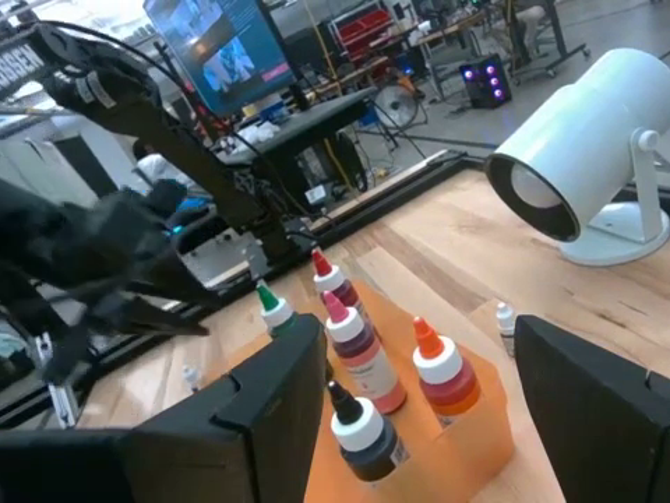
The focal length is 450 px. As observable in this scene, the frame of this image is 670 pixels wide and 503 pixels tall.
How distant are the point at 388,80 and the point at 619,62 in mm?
4126

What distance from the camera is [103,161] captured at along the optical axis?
408.9 centimetres

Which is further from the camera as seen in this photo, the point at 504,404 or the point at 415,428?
the point at 415,428

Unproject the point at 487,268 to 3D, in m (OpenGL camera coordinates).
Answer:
(0.174, -0.020, -0.501)

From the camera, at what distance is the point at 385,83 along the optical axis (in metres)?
4.219

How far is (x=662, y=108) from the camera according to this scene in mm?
354

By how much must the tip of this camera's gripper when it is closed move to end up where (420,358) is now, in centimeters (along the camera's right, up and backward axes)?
(3.2, -4.6, -16.4)

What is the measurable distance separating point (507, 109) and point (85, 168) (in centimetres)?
357.1

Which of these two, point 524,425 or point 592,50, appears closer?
point 524,425

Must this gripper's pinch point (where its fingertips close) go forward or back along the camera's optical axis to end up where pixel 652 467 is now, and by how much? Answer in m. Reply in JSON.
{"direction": "back", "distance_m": 0.051}

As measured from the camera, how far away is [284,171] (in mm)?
1303

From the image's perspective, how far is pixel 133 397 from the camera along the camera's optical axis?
2.128 feet

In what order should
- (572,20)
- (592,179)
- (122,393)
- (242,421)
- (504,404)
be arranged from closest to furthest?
(242,421)
(504,404)
(592,179)
(122,393)
(572,20)

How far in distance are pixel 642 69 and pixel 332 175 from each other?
176.3 centimetres

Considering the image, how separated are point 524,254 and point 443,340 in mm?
264

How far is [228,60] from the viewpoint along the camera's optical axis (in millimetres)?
1315

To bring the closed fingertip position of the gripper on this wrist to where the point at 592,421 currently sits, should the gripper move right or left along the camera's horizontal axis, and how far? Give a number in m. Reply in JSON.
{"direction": "right", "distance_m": 0.021}

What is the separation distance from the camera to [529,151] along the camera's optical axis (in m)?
0.363

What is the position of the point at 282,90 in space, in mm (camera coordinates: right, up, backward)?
(-137, 431, -1230)

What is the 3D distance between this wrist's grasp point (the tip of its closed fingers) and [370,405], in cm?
16.6

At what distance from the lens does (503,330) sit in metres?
0.360

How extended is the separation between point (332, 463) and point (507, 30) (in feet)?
14.662

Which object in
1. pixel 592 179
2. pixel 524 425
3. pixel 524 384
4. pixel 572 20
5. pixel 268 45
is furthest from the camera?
pixel 572 20

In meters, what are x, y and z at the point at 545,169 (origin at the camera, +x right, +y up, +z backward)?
(0.170, 0.066, -0.351)

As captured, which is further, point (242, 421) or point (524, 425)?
point (524, 425)

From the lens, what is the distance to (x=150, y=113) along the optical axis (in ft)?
1.851

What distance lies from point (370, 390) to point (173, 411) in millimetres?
324
